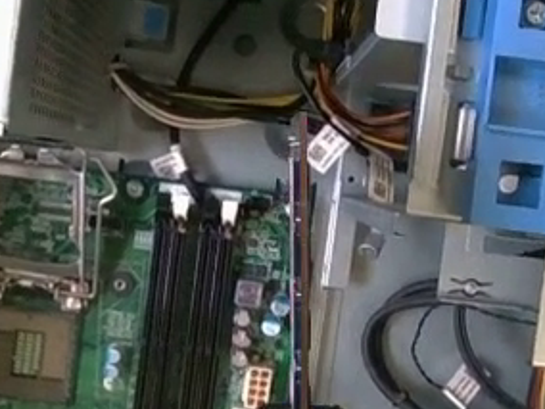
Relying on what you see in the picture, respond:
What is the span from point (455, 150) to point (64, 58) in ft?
0.42

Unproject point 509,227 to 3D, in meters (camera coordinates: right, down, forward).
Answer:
(0.058, 0.006, 0.187)

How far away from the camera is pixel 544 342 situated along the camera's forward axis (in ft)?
0.65

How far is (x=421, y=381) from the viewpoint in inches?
13.95

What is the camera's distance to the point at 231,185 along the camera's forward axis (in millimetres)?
347

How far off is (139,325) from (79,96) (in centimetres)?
11.7

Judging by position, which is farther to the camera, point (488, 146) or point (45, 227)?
point (45, 227)

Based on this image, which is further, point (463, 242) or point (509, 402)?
point (509, 402)

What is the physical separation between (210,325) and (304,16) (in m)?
0.15

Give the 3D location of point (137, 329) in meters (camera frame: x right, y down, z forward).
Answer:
(-0.061, 0.056, 0.340)

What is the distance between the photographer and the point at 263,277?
0.34 metres

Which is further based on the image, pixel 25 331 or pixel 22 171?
pixel 25 331

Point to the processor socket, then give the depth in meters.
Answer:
(35, 352), 0.339 meters

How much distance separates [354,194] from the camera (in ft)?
1.11

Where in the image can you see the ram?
(298,275)

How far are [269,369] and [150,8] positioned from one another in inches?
6.72

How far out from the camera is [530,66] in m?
0.19

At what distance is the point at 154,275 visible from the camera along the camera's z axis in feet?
1.09

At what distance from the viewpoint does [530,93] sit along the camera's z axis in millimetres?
193
